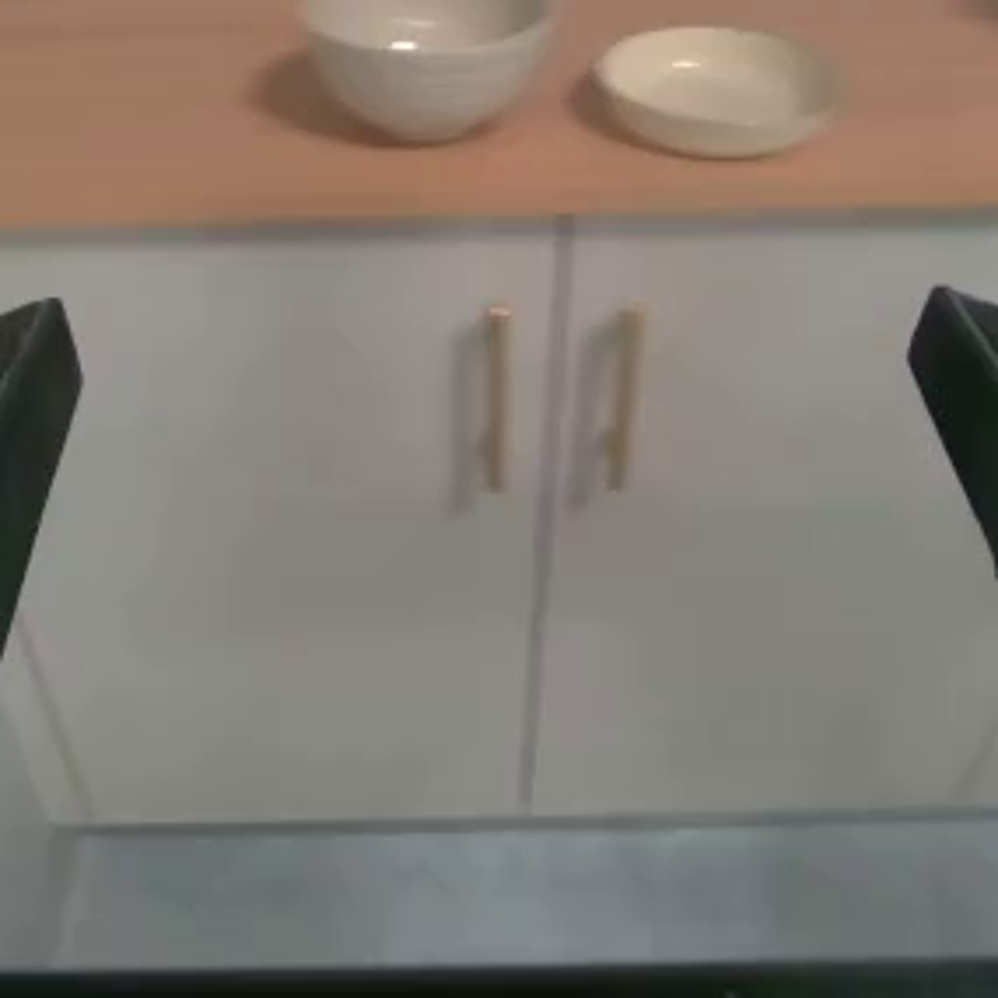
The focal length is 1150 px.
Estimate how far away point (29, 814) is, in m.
0.946
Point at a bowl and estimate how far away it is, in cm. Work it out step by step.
Location: (456, 71)
Opposite edges: (313, 50), (541, 50)
Span in pixels = 541 - 313 = 228 px
True span ≈ 11.7 cm
Distance = focal length · true span / span in pixels = 1150 · 11.7 / 228 = 59.0 cm
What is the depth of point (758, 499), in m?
0.749
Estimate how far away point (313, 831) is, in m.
1.108
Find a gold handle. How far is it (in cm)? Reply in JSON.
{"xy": [635, 313], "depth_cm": 64.5}
